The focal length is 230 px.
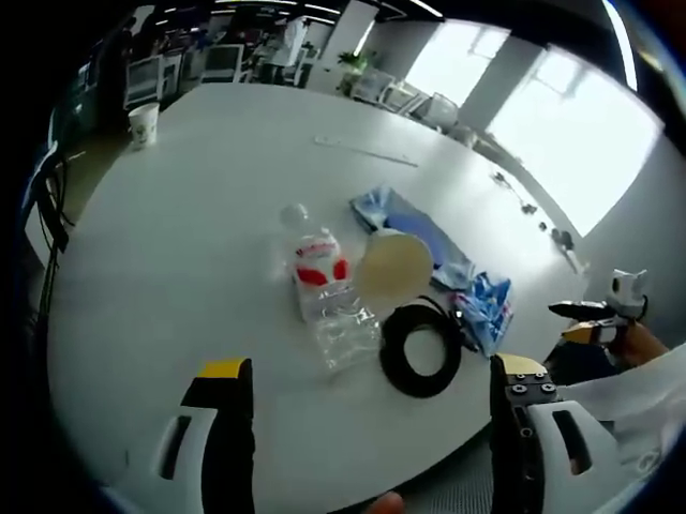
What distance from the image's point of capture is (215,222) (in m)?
0.230

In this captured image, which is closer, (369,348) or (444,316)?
(369,348)

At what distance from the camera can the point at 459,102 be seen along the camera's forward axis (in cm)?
246.1

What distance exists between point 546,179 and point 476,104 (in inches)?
54.12

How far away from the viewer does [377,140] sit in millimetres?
590

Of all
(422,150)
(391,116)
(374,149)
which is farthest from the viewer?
(391,116)

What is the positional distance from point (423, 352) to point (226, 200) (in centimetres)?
31.4

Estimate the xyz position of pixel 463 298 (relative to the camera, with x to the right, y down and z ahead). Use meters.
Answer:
(0.139, 0.048, 0.296)

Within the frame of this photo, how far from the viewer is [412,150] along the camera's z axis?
2.155 ft

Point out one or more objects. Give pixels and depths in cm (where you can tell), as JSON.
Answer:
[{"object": "paper cup", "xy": [143, 124]}, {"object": "bottle", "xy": [326, 290], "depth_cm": 18.3}, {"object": "cable coil", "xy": [419, 349]}, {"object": "round lid", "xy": [393, 269], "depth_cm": 21.0}, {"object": "desk", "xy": [161, 269]}, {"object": "flat pouch", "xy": [402, 223], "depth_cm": 35.0}]

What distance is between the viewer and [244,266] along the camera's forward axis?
21.7 cm

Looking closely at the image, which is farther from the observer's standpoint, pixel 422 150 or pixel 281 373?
pixel 422 150

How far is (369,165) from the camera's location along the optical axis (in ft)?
1.515

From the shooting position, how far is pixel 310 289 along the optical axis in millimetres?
182

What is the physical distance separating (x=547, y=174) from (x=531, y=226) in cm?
160.8

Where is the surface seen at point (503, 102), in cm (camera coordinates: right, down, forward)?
(167.5, -196.3, 183.9)

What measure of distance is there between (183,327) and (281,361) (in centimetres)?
9.9

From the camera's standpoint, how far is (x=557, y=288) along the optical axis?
0.574 meters
